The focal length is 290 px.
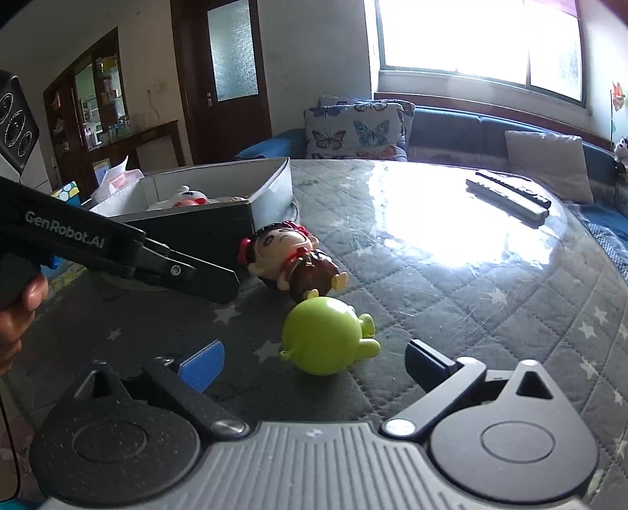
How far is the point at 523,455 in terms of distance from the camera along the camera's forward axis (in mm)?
38

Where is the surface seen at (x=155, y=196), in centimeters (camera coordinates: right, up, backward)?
(-28.5, 13.6, -45.3)

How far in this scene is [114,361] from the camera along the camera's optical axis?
19.9 cm

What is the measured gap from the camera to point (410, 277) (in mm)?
265

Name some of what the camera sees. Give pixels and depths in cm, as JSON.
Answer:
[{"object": "box", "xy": [220, 212], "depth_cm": 25.8}, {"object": "round toy", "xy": [323, 337], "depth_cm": 16.0}, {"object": "doll", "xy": [294, 258], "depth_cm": 22.6}, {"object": "quilted table cover", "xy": [451, 297], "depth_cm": 23.6}]

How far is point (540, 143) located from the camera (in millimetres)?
1260

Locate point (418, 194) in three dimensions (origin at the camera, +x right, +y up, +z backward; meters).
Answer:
(0.168, 0.125, -0.437)

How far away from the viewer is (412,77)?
6.448 feet

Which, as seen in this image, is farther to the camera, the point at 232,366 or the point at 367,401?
the point at 232,366

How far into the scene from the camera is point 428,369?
0.325 ft

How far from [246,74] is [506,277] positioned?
8.999 ft

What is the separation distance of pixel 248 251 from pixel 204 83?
9.223 ft

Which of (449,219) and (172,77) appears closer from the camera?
(449,219)

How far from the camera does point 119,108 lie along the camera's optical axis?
2.428 meters

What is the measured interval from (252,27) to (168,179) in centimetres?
206.7

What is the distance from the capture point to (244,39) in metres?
1.928

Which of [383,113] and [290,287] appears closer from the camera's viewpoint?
[290,287]

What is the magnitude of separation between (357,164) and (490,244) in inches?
14.83
